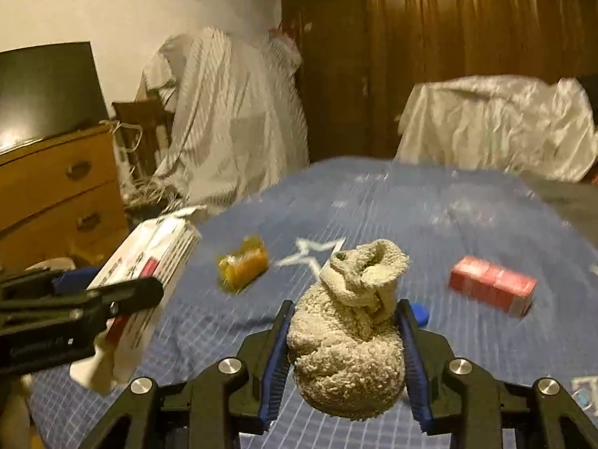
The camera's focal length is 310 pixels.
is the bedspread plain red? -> No, it's blue with a white star outline on it.
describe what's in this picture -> A black gripper holds a bundled beige cloth or sock over a blue bedspread with a white star outline, with a red box, an orange-yellow packet and a second gripper holding a white box also in view, and a wooden dresser and draped clothes behind.
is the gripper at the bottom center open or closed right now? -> It's closed around a fuzzy beige bundle of fabric.
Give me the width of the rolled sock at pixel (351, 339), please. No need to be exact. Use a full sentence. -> Edge to edge, the rolled sock at pixel (351, 339) spans 37 millimetres.
